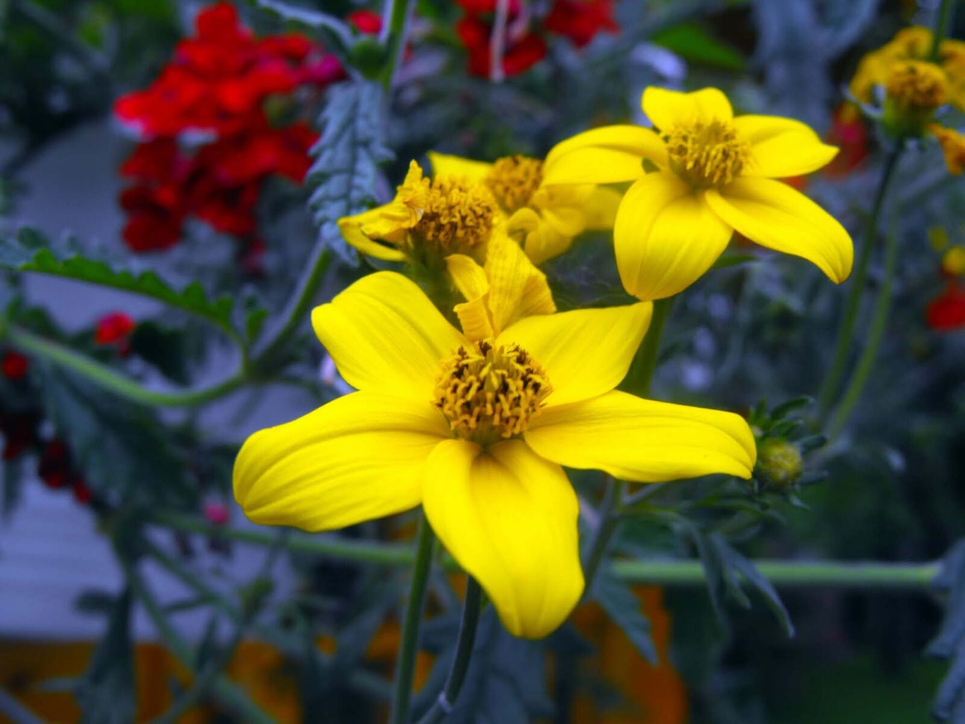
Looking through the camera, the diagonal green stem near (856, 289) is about 148 millimetres away.
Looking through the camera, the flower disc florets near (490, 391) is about 100 millimetres away.
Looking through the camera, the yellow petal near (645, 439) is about 98 millimetres away.
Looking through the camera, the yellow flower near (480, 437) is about 103 millimetres away.
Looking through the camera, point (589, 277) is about 115 millimetres away.
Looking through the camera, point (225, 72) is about 179 millimetres away.
